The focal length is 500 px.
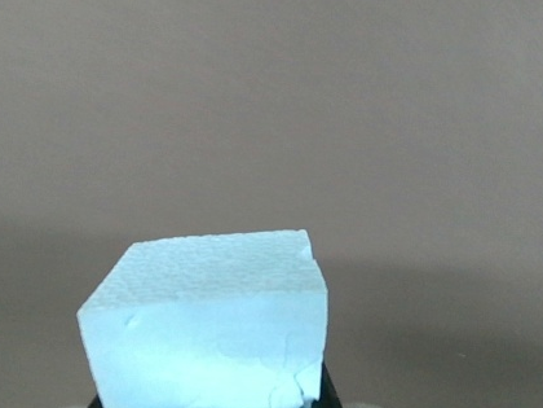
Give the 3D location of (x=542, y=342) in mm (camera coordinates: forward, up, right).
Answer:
(390, -107, 209)

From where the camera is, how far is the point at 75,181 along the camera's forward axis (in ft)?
1.166

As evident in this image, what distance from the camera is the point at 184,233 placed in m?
0.364

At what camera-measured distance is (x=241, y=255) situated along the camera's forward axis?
146 mm

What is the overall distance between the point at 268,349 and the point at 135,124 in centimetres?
26.8

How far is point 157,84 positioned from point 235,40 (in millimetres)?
62

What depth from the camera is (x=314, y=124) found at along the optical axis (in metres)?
0.356

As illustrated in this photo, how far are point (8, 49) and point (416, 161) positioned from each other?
0.973 ft

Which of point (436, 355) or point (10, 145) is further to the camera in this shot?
point (436, 355)

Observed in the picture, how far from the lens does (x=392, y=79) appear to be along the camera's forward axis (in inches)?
13.90

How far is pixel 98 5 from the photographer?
1.107ft

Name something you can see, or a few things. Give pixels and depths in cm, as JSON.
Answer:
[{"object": "blue block", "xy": [207, 341], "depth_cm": 11.6}]

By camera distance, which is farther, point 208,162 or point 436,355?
point 436,355

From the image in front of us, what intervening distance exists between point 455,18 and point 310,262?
279mm

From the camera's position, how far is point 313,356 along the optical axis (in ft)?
0.388

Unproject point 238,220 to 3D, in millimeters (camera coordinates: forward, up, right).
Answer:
(364, -12, -24)

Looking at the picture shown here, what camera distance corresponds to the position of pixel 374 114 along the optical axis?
1.168 feet

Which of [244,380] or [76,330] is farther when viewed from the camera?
[76,330]
